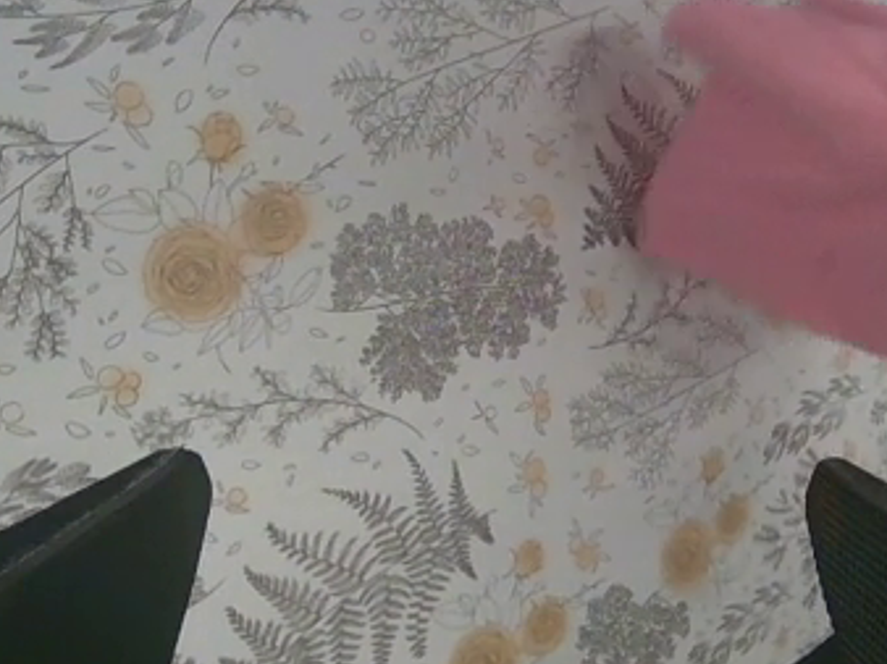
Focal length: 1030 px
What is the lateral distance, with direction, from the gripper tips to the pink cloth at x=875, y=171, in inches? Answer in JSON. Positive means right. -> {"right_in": 6.0}
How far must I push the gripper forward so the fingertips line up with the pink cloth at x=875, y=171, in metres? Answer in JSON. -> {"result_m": 0.248}
